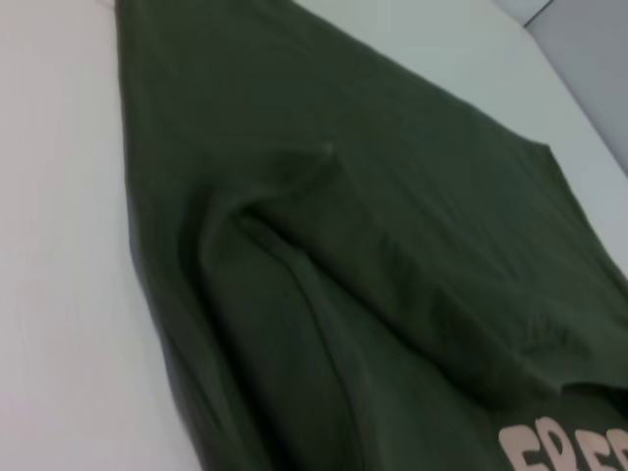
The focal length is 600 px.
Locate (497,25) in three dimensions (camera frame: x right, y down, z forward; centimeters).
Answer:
(30.5, -34.6, 97.2)

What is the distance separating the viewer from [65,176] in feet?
0.72

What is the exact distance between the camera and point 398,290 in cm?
31.4

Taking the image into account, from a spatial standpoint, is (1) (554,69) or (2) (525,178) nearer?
(2) (525,178)

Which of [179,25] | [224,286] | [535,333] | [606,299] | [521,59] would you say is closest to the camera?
[224,286]

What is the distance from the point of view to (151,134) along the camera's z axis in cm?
26.2

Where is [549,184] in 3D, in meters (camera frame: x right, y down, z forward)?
(0.250, -0.056, 0.624)

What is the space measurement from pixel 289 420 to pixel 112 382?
0.07 metres

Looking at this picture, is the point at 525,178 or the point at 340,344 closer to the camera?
the point at 340,344

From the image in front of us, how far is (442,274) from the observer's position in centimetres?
35.8

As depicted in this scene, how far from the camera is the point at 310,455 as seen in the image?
0.21 m

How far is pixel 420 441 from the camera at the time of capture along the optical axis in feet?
0.84

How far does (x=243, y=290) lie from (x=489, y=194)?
0.32 meters

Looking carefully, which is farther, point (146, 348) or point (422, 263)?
point (422, 263)

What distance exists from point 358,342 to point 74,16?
0.20 metres

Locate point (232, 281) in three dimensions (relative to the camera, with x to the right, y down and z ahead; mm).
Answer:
(-30, 17, 236)

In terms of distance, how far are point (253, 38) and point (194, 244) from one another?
0.20 metres

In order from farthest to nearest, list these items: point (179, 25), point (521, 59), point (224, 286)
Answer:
point (521, 59)
point (179, 25)
point (224, 286)

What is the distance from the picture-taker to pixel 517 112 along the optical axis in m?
0.73

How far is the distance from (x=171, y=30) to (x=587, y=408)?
1.101 feet

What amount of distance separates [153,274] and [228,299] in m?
0.03

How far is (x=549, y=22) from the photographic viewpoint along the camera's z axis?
1081 mm

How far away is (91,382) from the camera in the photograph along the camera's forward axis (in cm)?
17.9
